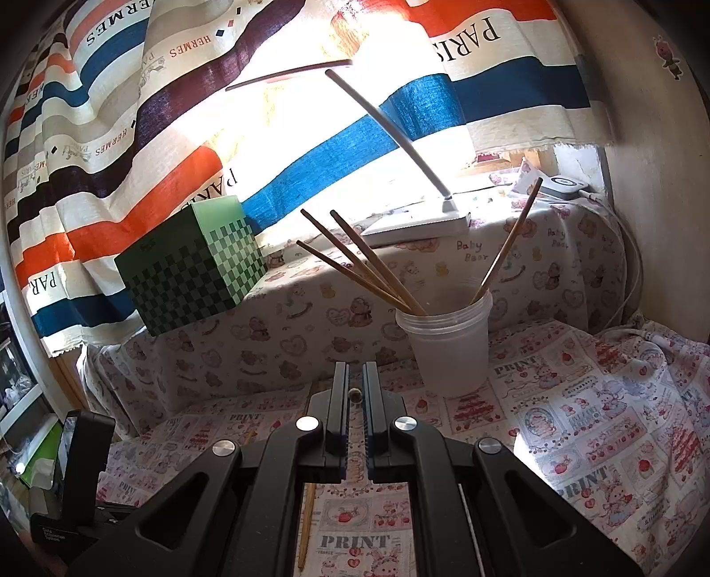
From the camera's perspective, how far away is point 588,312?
0.294 metres

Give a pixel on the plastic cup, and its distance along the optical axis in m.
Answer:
[448,346], 0.231 m

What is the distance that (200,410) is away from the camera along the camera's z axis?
0.370 meters

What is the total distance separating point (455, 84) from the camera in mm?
267

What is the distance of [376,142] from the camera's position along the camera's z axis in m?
0.330

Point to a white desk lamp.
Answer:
[417,222]

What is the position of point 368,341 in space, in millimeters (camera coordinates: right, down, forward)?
(16, 52, 338)

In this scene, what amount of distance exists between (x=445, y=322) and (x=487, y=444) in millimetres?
161

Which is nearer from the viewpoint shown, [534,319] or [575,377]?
[575,377]

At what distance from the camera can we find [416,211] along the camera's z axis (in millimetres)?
333

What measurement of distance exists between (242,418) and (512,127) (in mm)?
527

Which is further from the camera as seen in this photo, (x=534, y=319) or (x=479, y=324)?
(x=534, y=319)

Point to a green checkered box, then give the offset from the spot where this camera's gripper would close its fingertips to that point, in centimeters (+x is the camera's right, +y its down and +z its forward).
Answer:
(195, 271), offset (-18.9, -7.0, 15.1)

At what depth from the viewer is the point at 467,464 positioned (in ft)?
0.206

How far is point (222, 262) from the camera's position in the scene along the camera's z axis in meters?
0.290

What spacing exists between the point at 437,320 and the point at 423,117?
0.212m

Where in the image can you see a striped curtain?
(133, 111)

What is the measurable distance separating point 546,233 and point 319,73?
35.5 centimetres

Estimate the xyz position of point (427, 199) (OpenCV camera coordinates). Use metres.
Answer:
(0.108, -0.150, 0.380)

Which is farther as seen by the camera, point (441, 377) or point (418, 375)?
point (418, 375)

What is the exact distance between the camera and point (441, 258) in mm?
292
